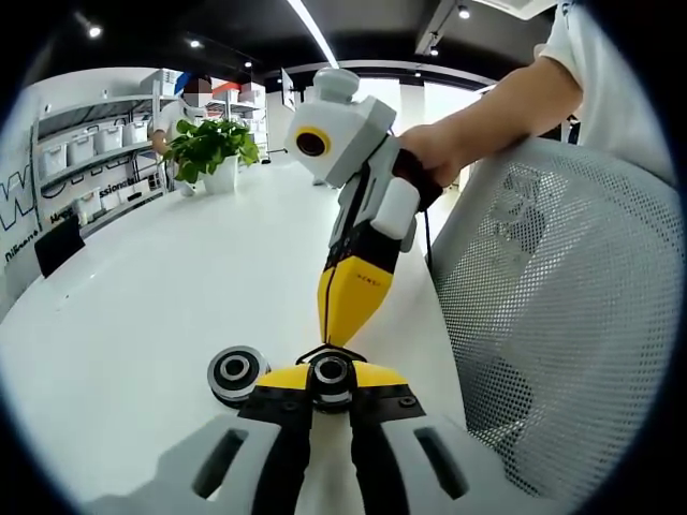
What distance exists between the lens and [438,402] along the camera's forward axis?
11.3cm

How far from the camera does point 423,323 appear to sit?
0.177 meters

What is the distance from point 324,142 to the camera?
147 mm

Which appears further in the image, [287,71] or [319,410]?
[287,71]

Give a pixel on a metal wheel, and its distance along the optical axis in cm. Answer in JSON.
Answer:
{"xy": [331, 373], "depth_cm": 12.4}

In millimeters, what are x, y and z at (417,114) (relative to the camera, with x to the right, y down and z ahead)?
(1986, -3724, 4645)

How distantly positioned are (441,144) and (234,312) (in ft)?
0.802

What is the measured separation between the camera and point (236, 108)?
127.45 inches

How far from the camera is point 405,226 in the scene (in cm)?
11.9

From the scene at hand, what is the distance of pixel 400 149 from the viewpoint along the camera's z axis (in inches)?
5.15

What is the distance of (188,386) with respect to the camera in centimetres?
11.8

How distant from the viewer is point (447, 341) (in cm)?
15.6

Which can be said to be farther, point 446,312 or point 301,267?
point 301,267

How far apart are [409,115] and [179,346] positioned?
619.8 cm

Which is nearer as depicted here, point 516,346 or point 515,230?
point 516,346

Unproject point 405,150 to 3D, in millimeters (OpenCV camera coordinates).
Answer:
(44, -72, 132)

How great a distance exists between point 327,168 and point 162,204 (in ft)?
3.020

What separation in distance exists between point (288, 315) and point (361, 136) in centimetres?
15.5
